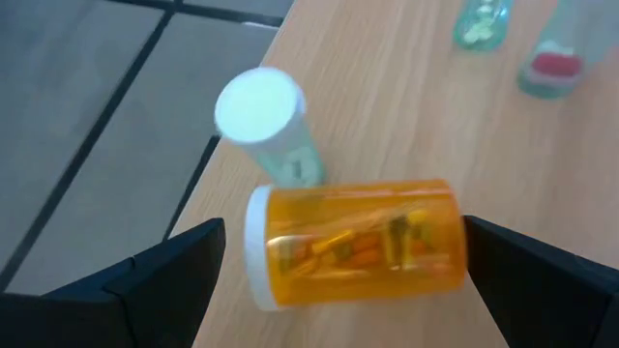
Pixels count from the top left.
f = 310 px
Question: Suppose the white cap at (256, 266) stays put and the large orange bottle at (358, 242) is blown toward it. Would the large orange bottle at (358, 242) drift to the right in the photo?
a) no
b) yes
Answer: a

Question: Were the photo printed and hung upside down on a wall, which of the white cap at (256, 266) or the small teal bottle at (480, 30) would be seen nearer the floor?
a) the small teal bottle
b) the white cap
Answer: a

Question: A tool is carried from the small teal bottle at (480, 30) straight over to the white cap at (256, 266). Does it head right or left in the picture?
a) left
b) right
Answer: a

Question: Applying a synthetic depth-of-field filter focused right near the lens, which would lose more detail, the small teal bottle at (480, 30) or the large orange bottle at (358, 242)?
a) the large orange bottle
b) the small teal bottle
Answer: b

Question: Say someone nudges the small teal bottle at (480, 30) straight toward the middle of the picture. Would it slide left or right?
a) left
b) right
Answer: a

